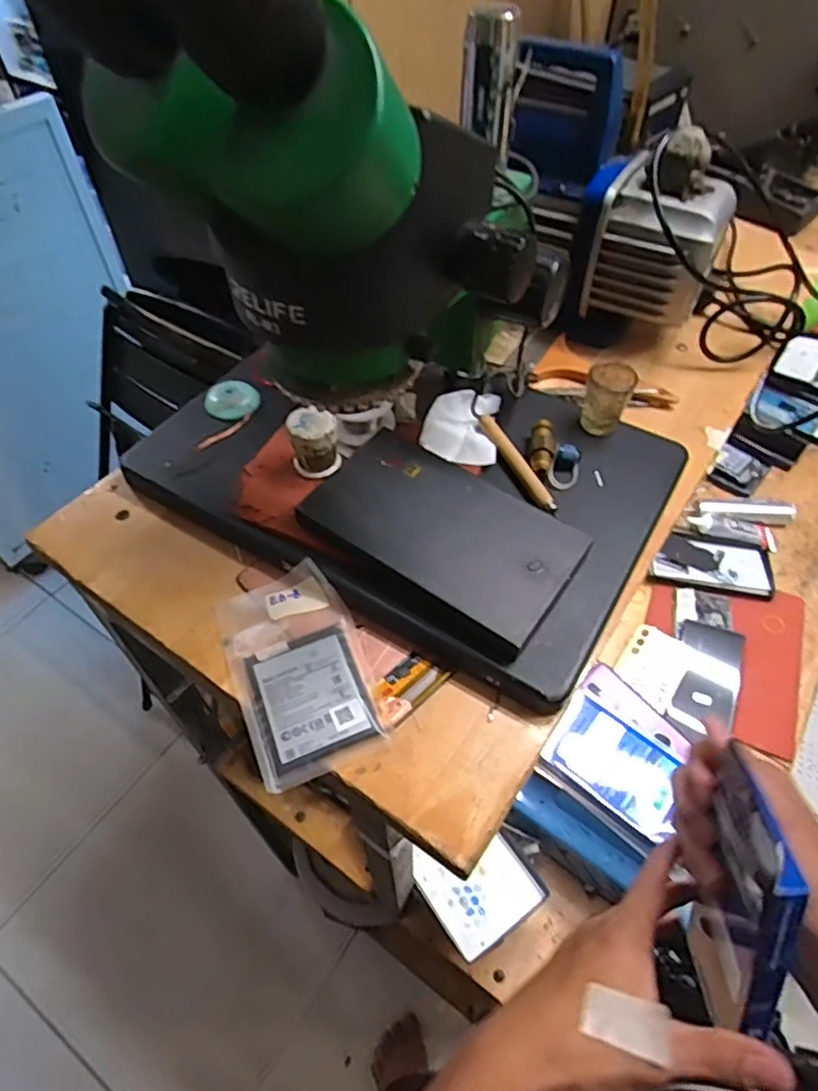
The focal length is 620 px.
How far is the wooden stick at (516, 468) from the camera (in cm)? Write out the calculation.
Edge pixels: (480, 415), (553, 512)
Physical size across the line of sight ≈ 9.3 cm
Size in pixels = √((553 − 480)² + (512 − 415)²) = 121 px
Depth = focal length × physical size / size in pixels = 620 × 9.3 / 121 = 47.7 cm
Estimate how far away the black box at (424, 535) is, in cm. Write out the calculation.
Edge pixels: (344, 464), (553, 606)
Physical size across the line of sight ≈ 17.4 cm
Size in pixels = √((553 − 344)² + (606 − 464)²) = 253 px
Depth = focal length × physical size / size in pixels = 620 × 17.4 / 253 = 42.6 cm
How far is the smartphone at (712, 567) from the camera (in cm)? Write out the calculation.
Edge pixels: (652, 562), (774, 585)
Physical size across the line of sight ≈ 18.4 cm
Size in pixels = √((774 − 652)² + (585 − 562)²) = 124 px
Depth = focal length × physical size / size in pixels = 620 × 18.4 / 124 = 92.0 cm
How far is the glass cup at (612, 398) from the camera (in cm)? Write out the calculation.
Edge pixels: (621, 362), (590, 435)
Physical size across the line of sight ≈ 6.4 cm
Size in pixels = √((621 − 590)² + (435 − 362)²) = 79 px
Depth = focal length × physical size / size in pixels = 620 × 6.4 / 79 = 50.2 cm
